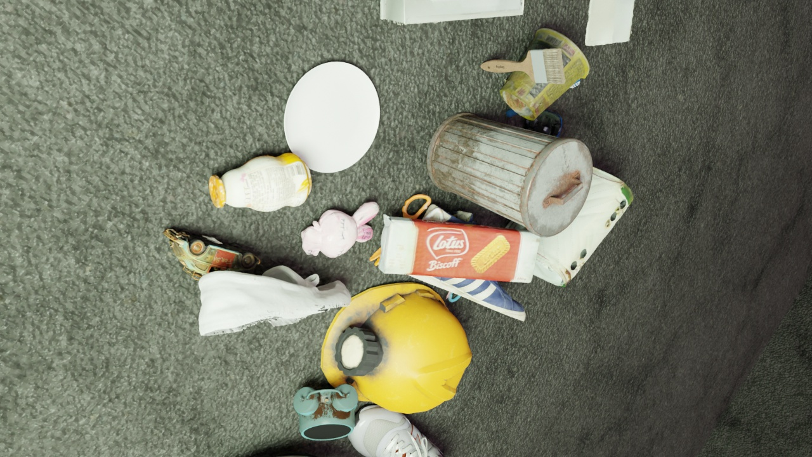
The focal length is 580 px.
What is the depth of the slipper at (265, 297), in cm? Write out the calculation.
Edge pixels: (199, 309), (349, 291)
True span across the view ~ 17.9 cm
Span in the image = sqrt((349 - 199)**2 + (309 - 291)**2) = 151 px
Distance = focal length * true span / span in the image = 580 * 17.9 / 151 = 68.8 cm
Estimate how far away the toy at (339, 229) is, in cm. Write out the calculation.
Edge pixels: (302, 242), (372, 229)
True span across the view ~ 9.4 cm
Span in the image = sqrt((372 - 302)**2 + (242 - 229)**2) = 71 px
Distance = focal length * true span / span in the image = 580 * 9.4 / 71 = 76.8 cm
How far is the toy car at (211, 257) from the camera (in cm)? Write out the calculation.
Edge pixels: (169, 243), (260, 263)
True span across the view ~ 10.5 cm
Span in the image = sqrt((260 - 169)**2 + (263 - 243)**2) = 93 px
Distance = focal length * true span / span in the image = 580 * 10.5 / 93 = 65.5 cm
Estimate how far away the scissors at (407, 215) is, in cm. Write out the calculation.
Edge pixels: (426, 194), (369, 260)
True span across the view ~ 12.4 cm
Span in the image = sqrt((426 - 369)**2 + (260 - 194)**2) = 87 px
Distance = focal length * true span / span in the image = 580 * 12.4 / 87 = 82.7 cm
